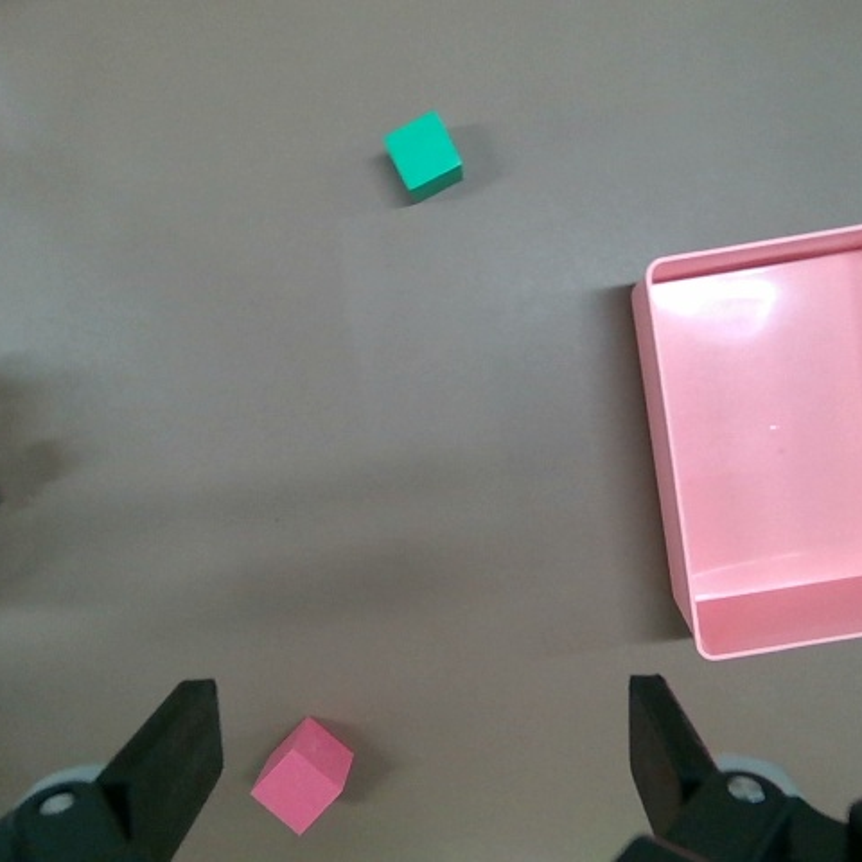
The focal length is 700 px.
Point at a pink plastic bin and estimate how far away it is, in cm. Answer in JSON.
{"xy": [812, 363], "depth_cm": 62.5}
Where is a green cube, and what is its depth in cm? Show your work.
Pixel: (421, 148)
Opposite edges: (399, 169), (453, 142)
Size in pixels = √((453 - 399)² + (169 - 142)²) = 60 px
Physical size ≈ 4.9 cm
Depth = focal length × physical size / size in pixels = 700 × 4.9 / 60 = 57.2 cm
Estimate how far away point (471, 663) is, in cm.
66.1
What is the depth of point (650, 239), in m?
0.62
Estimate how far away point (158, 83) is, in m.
0.61
